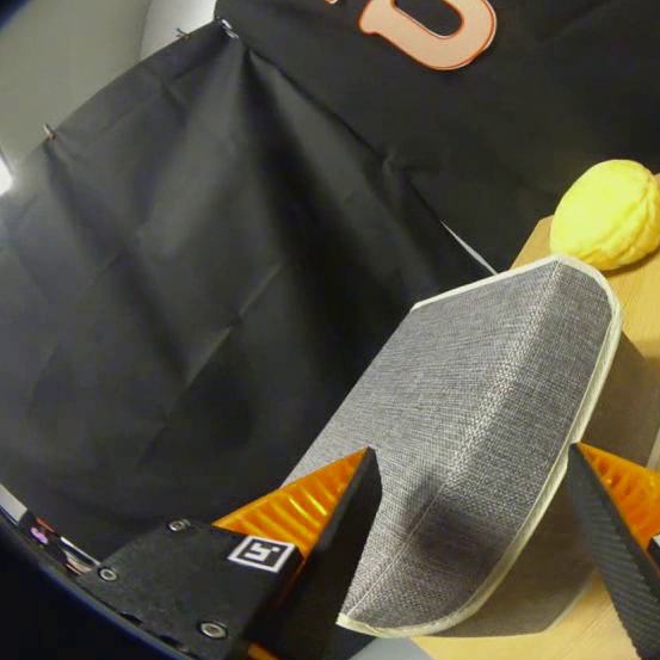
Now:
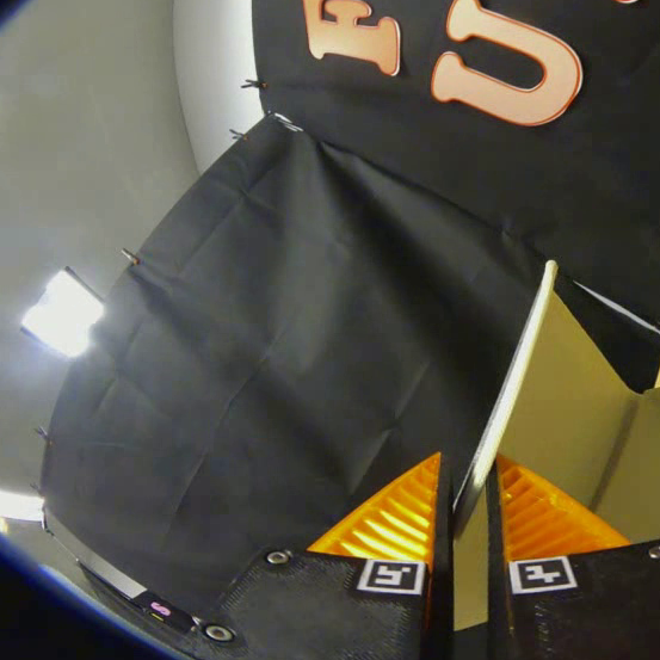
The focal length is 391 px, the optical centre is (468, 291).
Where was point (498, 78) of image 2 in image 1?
[420, 21]
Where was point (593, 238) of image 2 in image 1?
[466, 183]
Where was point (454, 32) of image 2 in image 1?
out of view
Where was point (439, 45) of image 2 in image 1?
out of view
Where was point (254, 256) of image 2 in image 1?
[156, 147]
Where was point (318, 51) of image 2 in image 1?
out of view
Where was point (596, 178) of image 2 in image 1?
[481, 128]
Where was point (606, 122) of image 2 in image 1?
[505, 79]
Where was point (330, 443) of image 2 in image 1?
[177, 333]
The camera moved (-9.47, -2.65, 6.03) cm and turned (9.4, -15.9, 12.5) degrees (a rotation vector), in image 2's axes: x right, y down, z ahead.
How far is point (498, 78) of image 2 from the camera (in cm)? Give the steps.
Same point in image 1: (420, 21)
Lens distortion: too large to triangulate
Depth by eye ≈ 68.7 cm
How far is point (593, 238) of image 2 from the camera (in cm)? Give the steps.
Same point in image 1: (466, 183)
Lens distortion: too large to triangulate
Depth by eye ≈ 93.6 cm
